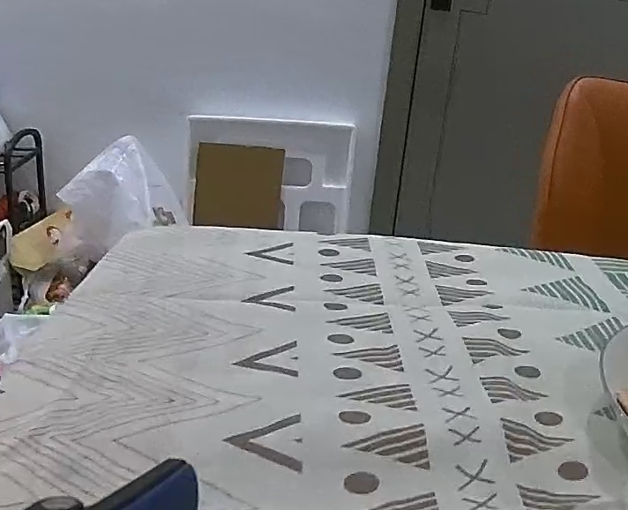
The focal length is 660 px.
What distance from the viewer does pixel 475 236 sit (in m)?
1.893

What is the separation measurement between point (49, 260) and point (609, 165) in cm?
143.0

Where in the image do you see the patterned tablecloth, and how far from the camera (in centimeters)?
[284,391], 39.9 centimeters

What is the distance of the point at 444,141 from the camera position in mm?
1792

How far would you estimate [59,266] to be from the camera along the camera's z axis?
1729mm

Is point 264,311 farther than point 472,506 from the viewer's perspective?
Yes

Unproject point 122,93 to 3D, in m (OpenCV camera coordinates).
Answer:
(-0.555, -0.459, 1.785)

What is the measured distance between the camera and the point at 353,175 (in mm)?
1841

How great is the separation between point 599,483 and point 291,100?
156.5 cm

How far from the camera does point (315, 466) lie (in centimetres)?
34.0

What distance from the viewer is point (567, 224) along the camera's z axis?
2.510ft

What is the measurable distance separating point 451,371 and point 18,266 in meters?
1.513

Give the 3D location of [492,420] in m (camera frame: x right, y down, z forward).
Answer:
(0.105, 0.098, 0.371)

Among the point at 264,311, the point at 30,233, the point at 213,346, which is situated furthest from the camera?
the point at 30,233

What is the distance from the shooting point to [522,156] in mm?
1791

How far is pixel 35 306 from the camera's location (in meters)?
1.666

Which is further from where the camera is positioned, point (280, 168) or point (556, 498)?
point (280, 168)
